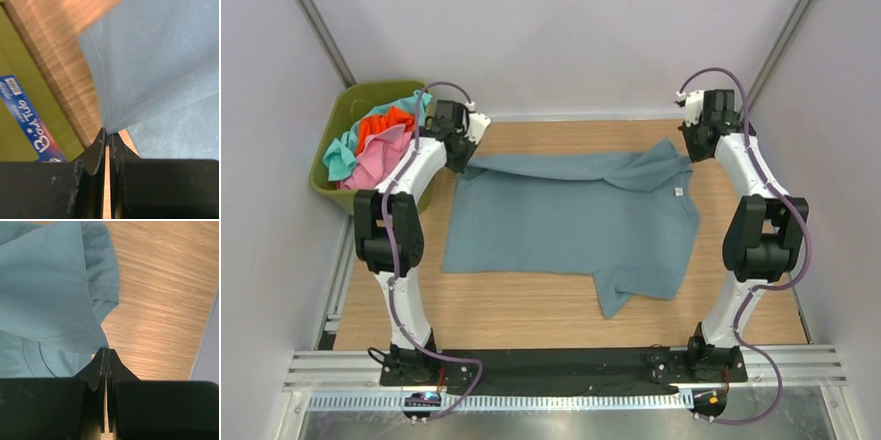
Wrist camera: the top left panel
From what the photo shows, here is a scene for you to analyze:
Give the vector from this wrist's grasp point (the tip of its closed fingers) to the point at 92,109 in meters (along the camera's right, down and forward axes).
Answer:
(-0.024, -0.019, 0.104)

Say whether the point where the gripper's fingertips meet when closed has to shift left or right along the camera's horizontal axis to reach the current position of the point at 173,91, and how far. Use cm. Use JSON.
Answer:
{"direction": "right", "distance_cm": 6.0}

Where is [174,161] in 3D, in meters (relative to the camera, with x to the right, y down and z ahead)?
(0.013, 0.010, 0.035)

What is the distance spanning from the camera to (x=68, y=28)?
0.741ft

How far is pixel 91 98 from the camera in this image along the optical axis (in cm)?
24.8

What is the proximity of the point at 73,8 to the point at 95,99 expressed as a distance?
11.5 cm

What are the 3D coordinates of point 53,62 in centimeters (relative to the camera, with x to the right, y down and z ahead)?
(-7.7, -6.5, 24.9)

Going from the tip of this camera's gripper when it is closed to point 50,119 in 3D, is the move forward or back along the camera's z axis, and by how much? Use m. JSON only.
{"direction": "forward", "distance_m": 0.064}

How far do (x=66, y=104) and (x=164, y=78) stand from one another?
14.5 cm

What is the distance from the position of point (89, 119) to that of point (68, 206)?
0.232 metres

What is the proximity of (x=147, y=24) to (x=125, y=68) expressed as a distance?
0.051 metres

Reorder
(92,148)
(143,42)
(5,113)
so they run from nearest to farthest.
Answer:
1. (92,148)
2. (5,113)
3. (143,42)

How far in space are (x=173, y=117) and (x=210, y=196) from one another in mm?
186

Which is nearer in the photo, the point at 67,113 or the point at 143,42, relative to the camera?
the point at 143,42

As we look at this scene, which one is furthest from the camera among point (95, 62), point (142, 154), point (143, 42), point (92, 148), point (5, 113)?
point (142, 154)

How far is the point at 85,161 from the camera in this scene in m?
0.082

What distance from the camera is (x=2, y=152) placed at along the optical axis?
0.487 ft

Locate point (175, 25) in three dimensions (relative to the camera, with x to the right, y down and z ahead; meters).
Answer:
(0.065, -0.082, 0.173)

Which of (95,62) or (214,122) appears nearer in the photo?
(214,122)

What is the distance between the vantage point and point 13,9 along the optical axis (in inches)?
9.51

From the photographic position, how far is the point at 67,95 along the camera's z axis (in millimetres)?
259

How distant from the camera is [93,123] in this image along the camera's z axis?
0.856 ft

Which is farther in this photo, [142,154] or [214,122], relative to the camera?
[142,154]

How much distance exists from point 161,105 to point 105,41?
0.098 m

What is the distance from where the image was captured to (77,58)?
23.6 cm

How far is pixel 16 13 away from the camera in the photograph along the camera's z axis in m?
0.242

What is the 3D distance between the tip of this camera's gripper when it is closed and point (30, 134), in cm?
8.5
